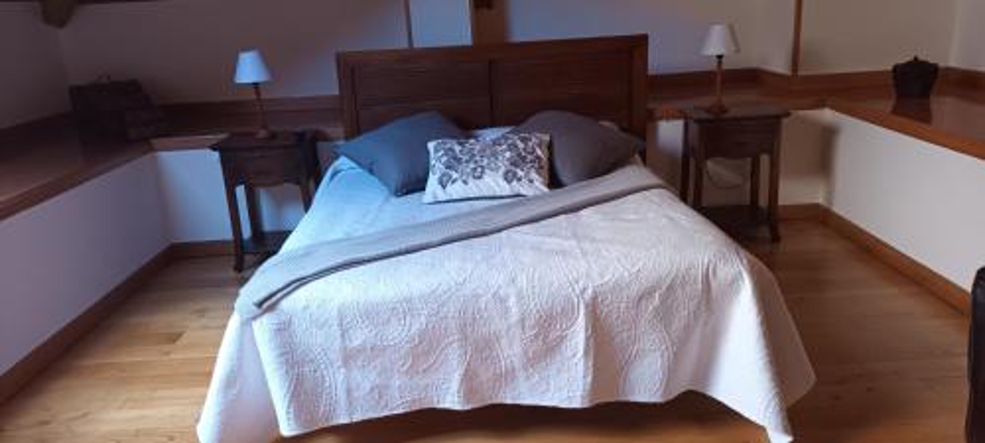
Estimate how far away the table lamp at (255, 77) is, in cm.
324.6
